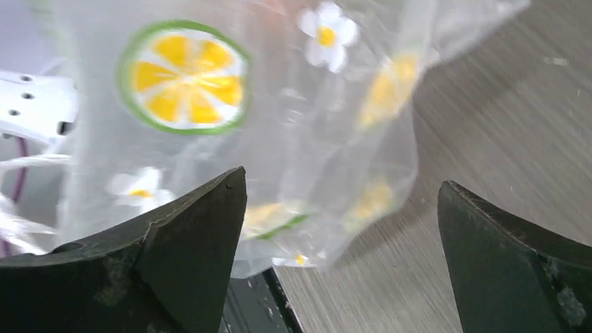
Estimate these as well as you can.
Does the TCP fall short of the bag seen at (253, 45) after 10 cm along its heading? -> no
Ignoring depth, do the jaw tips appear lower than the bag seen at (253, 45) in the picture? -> yes
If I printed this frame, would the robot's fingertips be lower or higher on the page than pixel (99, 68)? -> lower
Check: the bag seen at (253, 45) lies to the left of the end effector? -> yes
